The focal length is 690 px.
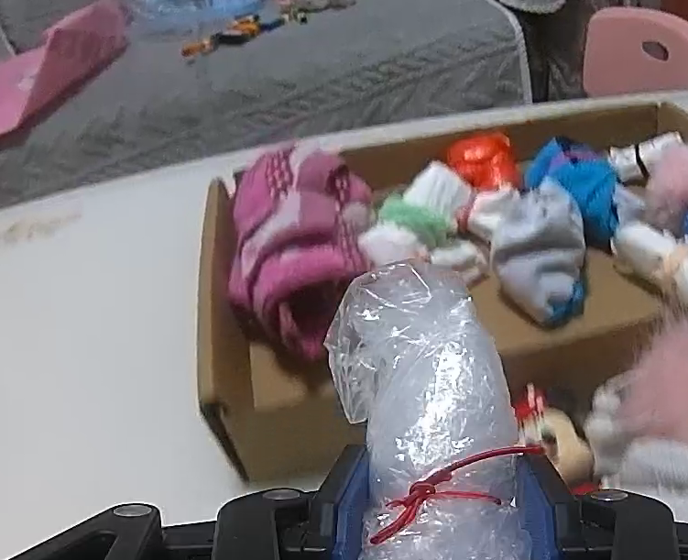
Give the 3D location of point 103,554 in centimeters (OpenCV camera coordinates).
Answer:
(-3.6, 3.8, 8.9)

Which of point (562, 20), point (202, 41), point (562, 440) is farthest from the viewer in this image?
point (202, 41)

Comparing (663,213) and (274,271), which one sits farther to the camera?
(663,213)

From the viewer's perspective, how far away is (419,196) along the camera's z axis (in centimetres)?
37.1

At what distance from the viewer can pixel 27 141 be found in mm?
1172

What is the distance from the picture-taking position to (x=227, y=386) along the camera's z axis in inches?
11.69

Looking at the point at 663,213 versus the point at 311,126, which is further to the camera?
the point at 311,126

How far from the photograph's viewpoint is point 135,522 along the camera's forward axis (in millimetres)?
93

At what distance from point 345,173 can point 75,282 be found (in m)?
0.216

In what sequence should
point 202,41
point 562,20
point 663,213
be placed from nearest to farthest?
1. point 663,213
2. point 562,20
3. point 202,41

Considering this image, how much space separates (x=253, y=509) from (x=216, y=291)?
247 mm

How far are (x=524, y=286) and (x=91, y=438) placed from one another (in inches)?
9.34

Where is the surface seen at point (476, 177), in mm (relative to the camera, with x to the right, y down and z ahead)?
(84, -66, 432)

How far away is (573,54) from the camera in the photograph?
1187 mm

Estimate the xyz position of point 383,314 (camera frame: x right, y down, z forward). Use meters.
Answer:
(0.009, 0.008, 0.156)

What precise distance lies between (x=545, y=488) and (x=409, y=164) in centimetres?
37.1

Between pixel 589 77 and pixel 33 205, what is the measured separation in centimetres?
80.7

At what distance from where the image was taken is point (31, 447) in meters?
0.340

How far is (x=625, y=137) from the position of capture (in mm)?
468

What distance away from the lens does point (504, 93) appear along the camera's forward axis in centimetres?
120.4

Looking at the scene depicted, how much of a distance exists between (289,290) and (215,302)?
3.7 centimetres

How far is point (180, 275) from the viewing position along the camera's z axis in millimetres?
457

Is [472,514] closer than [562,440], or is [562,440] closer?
[472,514]
